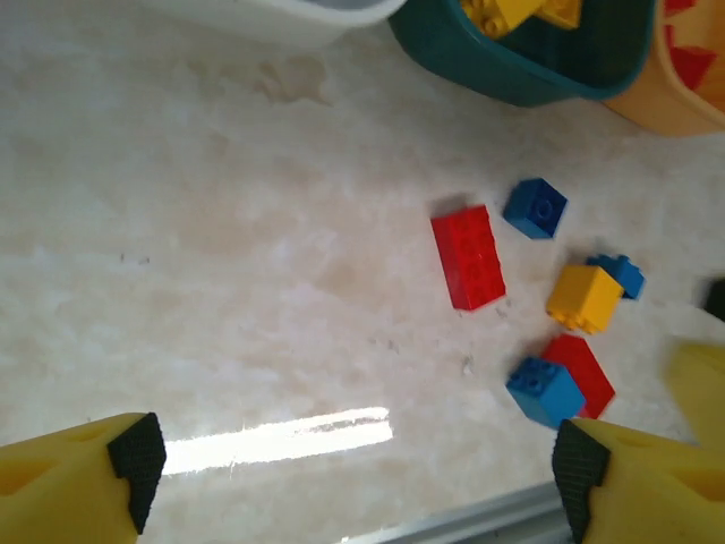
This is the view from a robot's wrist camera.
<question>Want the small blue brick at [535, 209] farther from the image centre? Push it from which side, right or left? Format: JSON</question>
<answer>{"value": "left"}</answer>
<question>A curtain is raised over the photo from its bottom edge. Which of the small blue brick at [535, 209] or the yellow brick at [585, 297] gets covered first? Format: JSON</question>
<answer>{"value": "the yellow brick"}</answer>
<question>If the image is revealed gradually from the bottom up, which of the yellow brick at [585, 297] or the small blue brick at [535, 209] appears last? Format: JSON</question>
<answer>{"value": "the small blue brick"}</answer>
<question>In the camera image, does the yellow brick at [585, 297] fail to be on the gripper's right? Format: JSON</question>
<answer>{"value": "no"}</answer>
